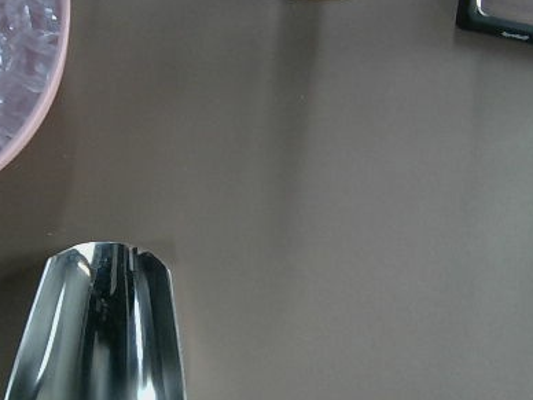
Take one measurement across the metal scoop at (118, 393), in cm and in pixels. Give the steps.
Actual size ≈ 9.4 cm
Edge pixels: (6, 393), (183, 393)
Apparent size = 183 − 6 = 177 px
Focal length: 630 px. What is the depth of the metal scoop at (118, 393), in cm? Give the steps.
Distance = focal length × actual size / apparent size = 630 × 9.4 / 177 = 33.5 cm
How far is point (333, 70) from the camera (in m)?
0.384
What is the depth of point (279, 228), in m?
0.378
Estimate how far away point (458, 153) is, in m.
0.384
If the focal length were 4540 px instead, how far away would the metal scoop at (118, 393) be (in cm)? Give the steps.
Distance = focal length × actual size / apparent size = 4540 × 9.4 / 177 = 241.1 cm
